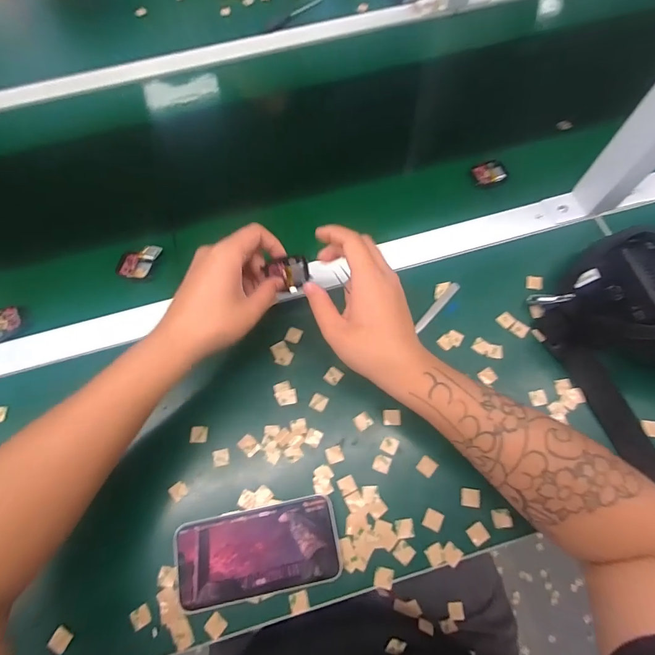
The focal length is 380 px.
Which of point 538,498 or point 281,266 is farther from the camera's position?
point 281,266

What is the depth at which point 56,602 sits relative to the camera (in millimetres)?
351

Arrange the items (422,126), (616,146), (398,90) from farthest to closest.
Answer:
(398,90) → (422,126) → (616,146)

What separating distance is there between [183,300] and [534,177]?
1.739 ft

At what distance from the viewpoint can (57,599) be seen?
352 mm

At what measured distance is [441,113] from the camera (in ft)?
2.67

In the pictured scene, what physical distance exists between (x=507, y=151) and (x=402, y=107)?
1.832ft

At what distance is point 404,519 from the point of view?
36.4cm

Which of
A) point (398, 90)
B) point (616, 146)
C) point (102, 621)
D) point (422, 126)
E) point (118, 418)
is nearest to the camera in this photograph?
point (118, 418)

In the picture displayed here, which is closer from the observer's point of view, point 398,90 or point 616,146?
point 616,146

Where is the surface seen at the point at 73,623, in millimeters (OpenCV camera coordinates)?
(-231, 270, 350)

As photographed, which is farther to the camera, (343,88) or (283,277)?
(343,88)

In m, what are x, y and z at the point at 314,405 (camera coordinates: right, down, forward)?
(-0.014, 0.082, 0.402)

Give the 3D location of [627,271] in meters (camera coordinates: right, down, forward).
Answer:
(0.280, -0.052, 0.358)

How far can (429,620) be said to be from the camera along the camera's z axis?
42.2cm

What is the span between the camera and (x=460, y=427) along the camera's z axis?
313 millimetres

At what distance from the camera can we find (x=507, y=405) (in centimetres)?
31.8

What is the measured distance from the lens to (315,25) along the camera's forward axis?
0.65 meters

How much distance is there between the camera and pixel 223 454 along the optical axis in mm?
387

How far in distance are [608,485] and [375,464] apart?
0.19 meters

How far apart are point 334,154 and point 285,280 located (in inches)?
35.25

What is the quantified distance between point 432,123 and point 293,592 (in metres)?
0.87

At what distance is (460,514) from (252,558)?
19.7cm
